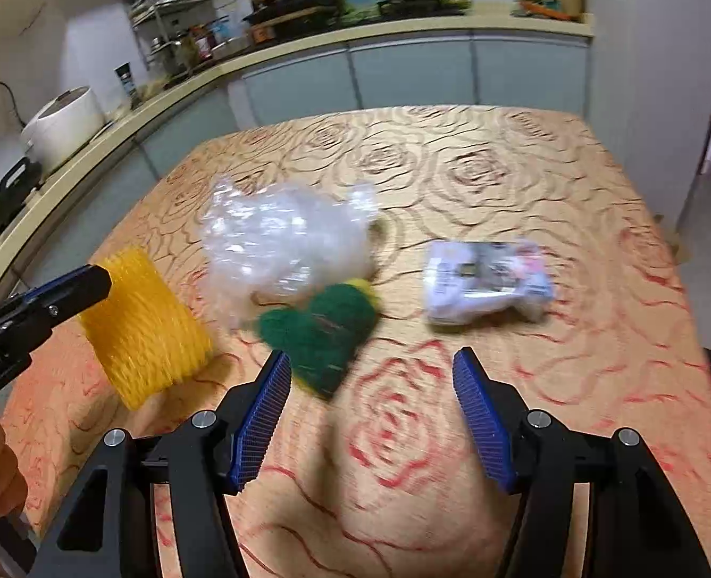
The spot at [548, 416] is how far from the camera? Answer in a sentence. It's roughly 0.072 m from the lens.
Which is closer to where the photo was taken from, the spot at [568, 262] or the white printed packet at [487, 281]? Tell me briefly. The white printed packet at [487, 281], it seems.
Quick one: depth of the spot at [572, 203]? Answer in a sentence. The camera is 0.219 m from the spot at [572, 203].
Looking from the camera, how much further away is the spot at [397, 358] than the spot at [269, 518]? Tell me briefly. by 0.046 m
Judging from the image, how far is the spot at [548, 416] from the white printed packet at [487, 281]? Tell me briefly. Approximately 0.090 m.
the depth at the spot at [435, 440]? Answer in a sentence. That's 0.140 m.
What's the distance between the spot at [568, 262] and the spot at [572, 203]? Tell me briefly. Close to 0.072 m.
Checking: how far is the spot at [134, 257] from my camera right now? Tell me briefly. Estimated at 0.162 m.
